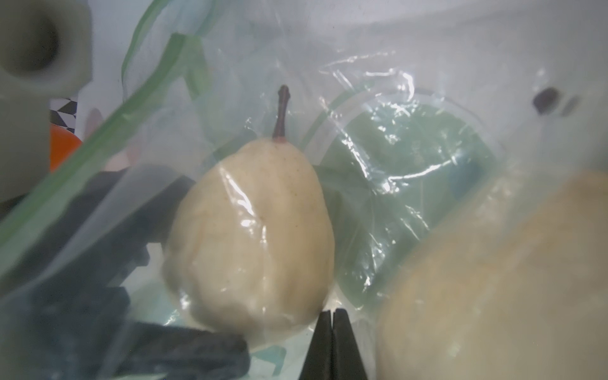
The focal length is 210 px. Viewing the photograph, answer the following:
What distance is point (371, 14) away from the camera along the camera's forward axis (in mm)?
100

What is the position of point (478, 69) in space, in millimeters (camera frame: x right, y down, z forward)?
(66, -48, 86)

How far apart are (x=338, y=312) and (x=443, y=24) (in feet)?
0.40

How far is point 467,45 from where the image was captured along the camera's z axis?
0.288 feet

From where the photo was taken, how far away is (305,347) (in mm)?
131

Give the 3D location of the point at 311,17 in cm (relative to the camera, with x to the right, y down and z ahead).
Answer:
(-0.2, -8.8, 11.2)

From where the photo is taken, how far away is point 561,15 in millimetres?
77

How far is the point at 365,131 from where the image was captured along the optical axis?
0.314ft

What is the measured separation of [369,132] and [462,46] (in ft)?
0.16

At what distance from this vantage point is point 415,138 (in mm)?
89

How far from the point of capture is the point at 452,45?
89mm

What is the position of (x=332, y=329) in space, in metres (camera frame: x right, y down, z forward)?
(0.007, 0.048, 0.083)

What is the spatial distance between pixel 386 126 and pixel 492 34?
5.2 centimetres

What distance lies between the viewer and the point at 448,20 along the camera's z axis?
90 mm

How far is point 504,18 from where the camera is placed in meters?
0.08
